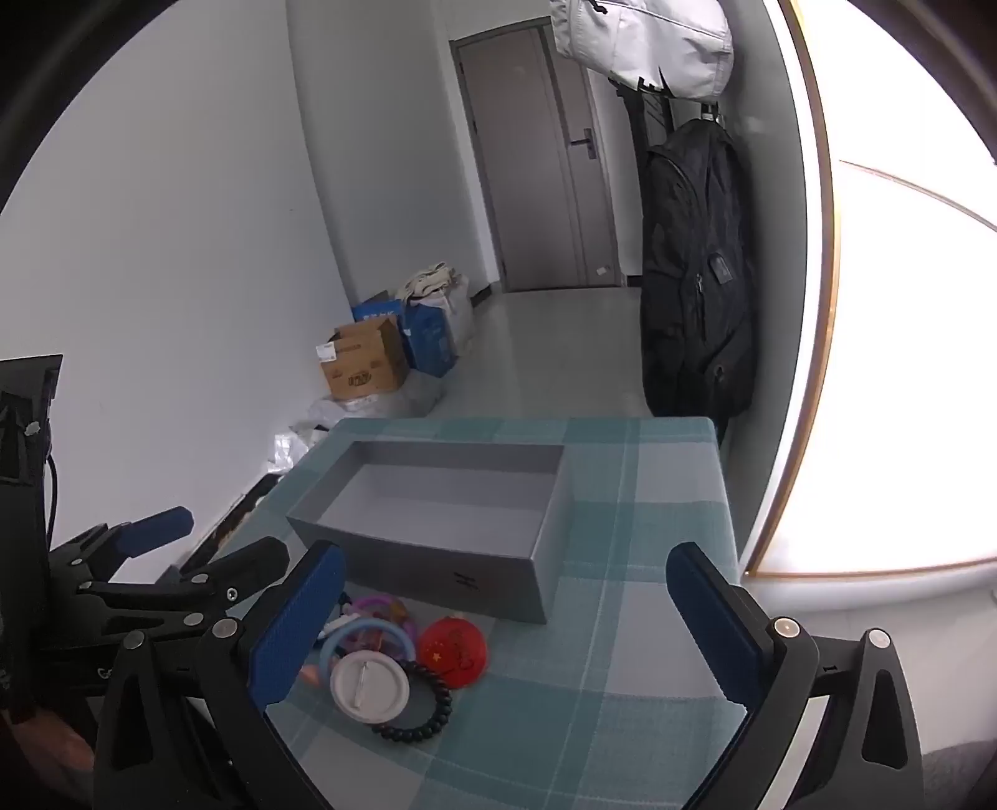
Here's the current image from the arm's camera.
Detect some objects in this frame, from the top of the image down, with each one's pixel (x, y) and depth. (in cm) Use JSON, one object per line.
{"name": "gray door", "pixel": [541, 167], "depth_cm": 204.7}
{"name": "white bag", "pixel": [454, 301], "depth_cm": 160.9}
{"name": "black backpack", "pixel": [698, 308], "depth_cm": 42.0}
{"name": "blue box", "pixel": [427, 348], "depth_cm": 147.1}
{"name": "brown cardboard box", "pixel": [365, 358], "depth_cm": 119.5}
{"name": "white bag", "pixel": [417, 396], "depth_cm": 128.6}
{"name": "gray open box", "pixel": [481, 528], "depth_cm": 28.4}
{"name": "purple ring", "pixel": [409, 626], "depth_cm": 21.1}
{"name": "light blue ring", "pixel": [334, 639], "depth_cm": 17.5}
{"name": "red round object", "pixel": [454, 648], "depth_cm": 19.0}
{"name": "white round lid", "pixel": [370, 687], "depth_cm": 16.0}
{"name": "black beaded bracelet", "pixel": [442, 693], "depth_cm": 16.9}

